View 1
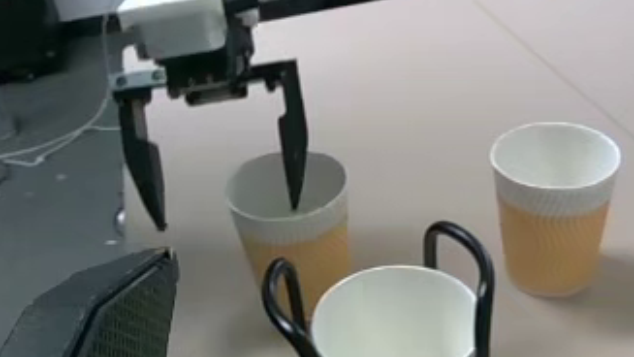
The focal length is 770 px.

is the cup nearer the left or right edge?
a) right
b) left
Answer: a
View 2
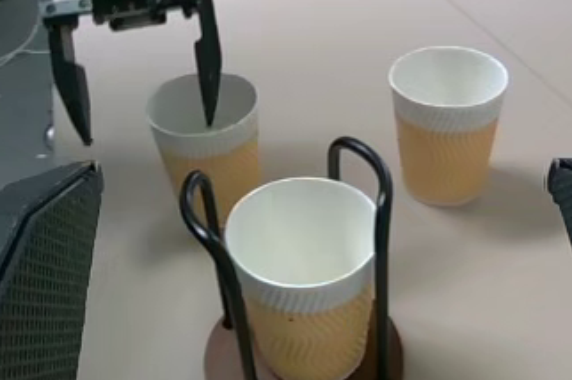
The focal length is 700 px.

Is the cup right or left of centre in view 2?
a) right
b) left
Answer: a
